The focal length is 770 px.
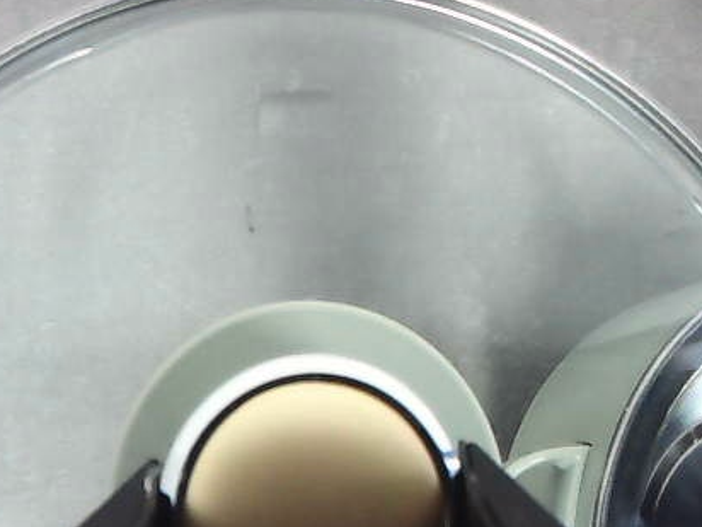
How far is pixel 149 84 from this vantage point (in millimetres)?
434

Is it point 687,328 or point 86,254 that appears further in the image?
point 86,254

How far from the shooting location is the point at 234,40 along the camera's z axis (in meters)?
0.440

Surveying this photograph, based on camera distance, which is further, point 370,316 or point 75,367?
point 75,367

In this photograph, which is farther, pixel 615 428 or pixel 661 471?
pixel 661 471

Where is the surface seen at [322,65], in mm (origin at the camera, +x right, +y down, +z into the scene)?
(-16, -111, 438)

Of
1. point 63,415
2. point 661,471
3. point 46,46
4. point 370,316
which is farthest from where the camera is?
point 63,415

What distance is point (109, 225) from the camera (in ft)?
1.364

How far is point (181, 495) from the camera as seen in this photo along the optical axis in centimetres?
10.9

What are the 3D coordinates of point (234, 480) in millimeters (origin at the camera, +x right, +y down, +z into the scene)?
(-17, 31, 109)

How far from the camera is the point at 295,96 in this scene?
43.6 cm

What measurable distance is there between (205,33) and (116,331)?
0.175 m

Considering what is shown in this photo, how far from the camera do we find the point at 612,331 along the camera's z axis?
0.393 metres

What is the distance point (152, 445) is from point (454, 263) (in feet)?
1.001

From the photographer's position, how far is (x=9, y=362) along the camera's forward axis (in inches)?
15.39

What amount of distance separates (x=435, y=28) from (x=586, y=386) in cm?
20.4

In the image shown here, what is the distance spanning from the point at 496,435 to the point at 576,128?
0.574 feet

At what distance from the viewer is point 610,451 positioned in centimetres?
26.2

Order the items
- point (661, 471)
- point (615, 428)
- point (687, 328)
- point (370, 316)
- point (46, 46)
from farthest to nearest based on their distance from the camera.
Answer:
point (661, 471)
point (687, 328)
point (615, 428)
point (46, 46)
point (370, 316)

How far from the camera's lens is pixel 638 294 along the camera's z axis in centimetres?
41.8

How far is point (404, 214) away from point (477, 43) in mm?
242

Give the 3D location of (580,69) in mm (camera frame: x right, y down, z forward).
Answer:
(53, -45, 183)

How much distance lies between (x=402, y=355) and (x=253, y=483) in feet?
0.126
